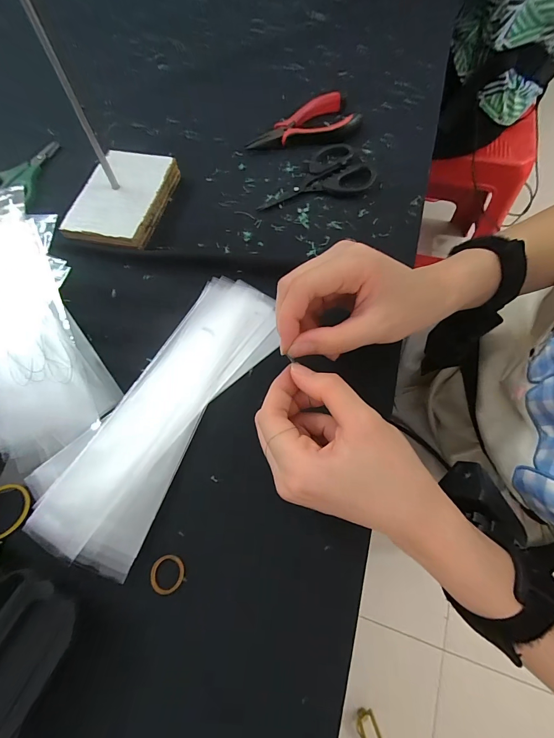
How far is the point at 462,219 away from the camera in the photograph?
1183 millimetres

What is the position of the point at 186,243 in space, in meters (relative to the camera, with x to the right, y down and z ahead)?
(-0.081, -0.111, 0.289)

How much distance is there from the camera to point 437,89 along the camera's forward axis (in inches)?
14.01

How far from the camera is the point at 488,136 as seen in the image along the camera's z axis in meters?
0.68

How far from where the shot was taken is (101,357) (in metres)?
0.25

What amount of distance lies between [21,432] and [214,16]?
54.8cm

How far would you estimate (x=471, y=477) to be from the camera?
0.755 ft

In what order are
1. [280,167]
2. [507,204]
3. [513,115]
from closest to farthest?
[280,167]
[513,115]
[507,204]

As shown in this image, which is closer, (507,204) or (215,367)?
(215,367)

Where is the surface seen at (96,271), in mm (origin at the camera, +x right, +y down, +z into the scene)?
(-153, -83, 277)

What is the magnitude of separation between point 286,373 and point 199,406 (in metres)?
0.08

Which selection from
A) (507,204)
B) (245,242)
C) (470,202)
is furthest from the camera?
(470,202)

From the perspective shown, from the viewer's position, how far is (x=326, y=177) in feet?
1.01

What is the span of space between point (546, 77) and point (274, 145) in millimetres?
621

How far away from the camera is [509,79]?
0.57 meters

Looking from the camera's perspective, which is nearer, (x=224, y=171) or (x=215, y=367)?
(x=215, y=367)

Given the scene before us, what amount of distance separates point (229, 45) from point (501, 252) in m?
0.43

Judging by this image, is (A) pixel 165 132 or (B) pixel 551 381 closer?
(B) pixel 551 381

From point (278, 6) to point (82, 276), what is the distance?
0.46m

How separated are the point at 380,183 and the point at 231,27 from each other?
32.5cm

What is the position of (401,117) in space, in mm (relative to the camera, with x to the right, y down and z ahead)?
(131, -264, 342)

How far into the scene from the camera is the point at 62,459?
0.22 meters

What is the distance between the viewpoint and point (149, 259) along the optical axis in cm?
27.6
